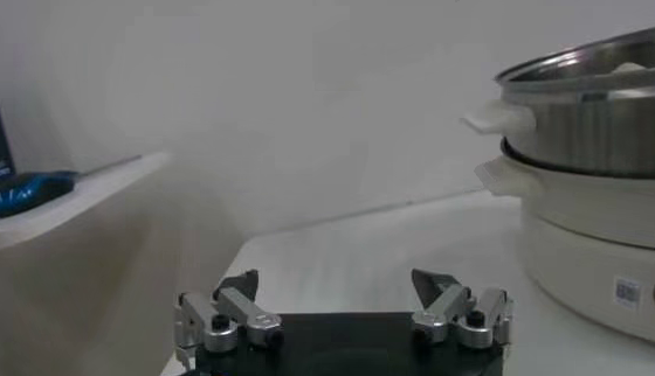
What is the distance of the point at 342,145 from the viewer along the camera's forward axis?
0.69 meters

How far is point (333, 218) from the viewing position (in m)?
0.73

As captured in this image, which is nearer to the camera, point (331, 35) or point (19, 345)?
point (331, 35)

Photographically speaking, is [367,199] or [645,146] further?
[367,199]

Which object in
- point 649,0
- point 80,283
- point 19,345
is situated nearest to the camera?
point 649,0

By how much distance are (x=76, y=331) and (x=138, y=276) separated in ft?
0.79

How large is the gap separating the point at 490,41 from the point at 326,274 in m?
0.45

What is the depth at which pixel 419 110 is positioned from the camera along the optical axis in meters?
0.66

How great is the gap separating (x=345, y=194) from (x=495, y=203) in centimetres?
25.5

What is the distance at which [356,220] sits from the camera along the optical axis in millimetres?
704

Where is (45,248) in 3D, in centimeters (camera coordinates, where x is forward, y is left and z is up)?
(81.1, 61.6, -13.1)

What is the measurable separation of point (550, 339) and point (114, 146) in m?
0.75

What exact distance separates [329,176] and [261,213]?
15.2 centimetres

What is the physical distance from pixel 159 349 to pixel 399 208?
0.64 m

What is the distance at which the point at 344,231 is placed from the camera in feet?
2.20

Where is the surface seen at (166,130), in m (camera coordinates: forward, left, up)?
(0.709, 0.302, 0.108)

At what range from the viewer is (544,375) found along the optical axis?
0.31m

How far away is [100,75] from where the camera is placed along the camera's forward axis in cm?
68.7

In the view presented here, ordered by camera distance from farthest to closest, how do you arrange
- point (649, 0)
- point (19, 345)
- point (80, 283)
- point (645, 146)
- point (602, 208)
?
point (19, 345) > point (80, 283) > point (649, 0) > point (602, 208) > point (645, 146)

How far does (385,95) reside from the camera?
0.66 m

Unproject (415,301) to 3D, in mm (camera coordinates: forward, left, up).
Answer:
(441, -100, -130)

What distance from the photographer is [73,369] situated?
91.3 centimetres

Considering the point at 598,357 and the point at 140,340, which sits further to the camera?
the point at 140,340
